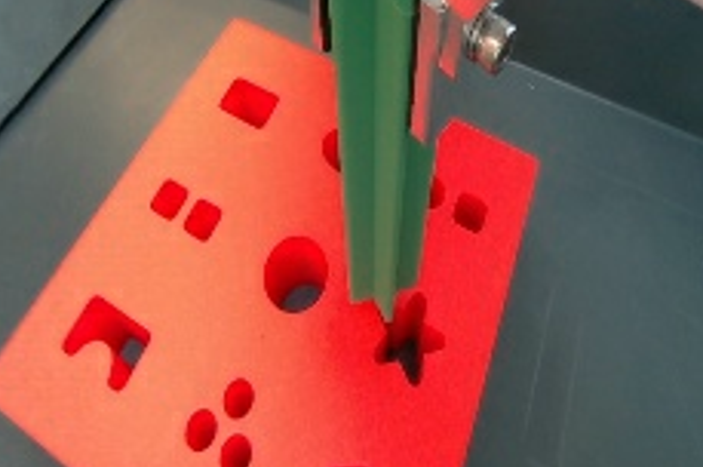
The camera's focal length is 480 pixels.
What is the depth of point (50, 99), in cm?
38.2
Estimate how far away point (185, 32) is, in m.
0.416
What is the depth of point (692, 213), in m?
0.338
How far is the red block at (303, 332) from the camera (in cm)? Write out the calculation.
True span ≈ 22.8 cm
Opposite edges: (86, 229), (474, 414)
Span in pixels = √((474 - 86)² + (414 - 229)²) = 430 px
Depth = focal length · true span / span in pixels = 480 · 22.8 / 430 = 25.5 cm
